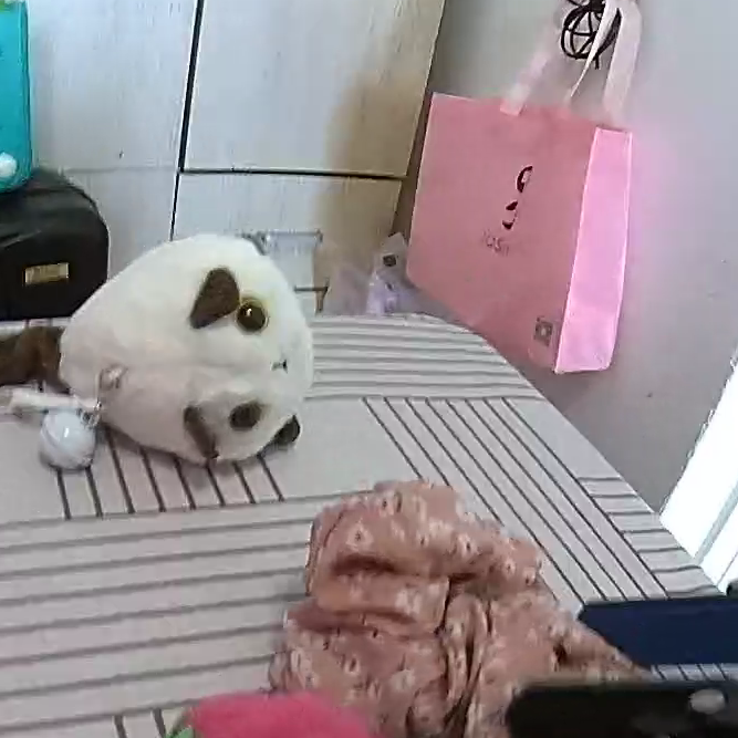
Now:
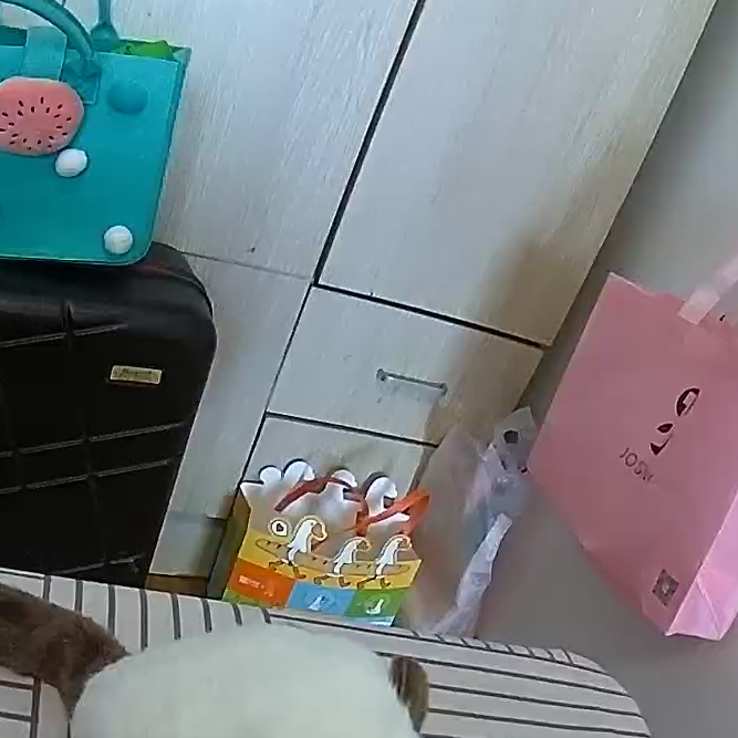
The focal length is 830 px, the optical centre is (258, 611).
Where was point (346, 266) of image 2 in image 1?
[205, 148]
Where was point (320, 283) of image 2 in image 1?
[186, 169]
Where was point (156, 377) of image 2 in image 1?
[64, 271]
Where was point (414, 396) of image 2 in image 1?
[295, 248]
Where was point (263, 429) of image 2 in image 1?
hidden
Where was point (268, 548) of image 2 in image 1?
hidden
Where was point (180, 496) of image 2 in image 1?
hidden
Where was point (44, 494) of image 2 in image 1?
out of view
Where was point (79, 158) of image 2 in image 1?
out of view
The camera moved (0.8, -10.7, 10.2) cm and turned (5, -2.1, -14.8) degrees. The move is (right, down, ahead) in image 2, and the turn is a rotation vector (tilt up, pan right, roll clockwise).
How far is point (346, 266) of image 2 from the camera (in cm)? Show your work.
In image 1: (205, 148)
Lens distortion: too large to triangulate
Depth ≈ 91.3 cm
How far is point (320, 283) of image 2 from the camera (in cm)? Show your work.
In image 1: (186, 169)
Lens distortion: too large to triangulate
Depth ≈ 92.5 cm
